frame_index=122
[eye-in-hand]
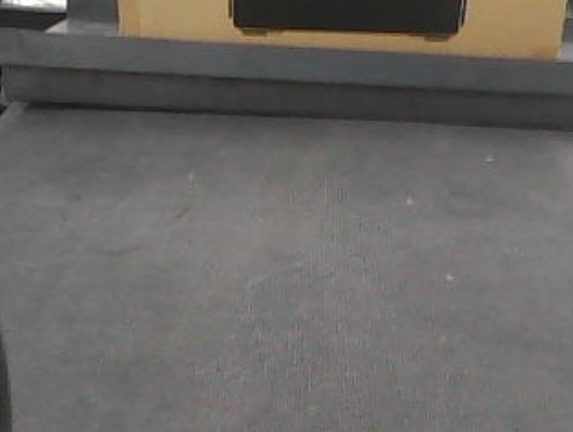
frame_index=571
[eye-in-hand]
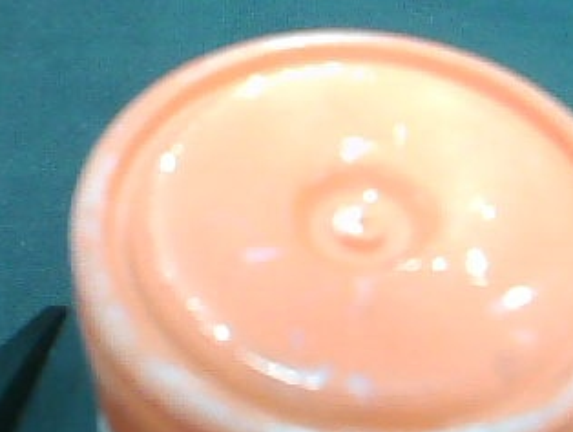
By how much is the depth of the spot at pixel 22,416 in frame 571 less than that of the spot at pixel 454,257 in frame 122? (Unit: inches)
23.5 inches.
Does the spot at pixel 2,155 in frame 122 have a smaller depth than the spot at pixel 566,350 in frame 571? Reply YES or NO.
NO.
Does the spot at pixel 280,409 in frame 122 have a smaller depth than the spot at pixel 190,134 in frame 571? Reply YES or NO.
NO.
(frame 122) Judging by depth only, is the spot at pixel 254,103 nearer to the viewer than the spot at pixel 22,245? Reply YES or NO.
NO.
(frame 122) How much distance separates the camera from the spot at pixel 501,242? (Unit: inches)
28.0 inches.
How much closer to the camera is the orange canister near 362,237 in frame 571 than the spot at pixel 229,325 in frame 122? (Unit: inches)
21.1 inches.
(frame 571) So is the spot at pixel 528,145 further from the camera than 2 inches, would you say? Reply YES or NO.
YES.
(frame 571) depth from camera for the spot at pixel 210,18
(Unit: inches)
24.0 inches.
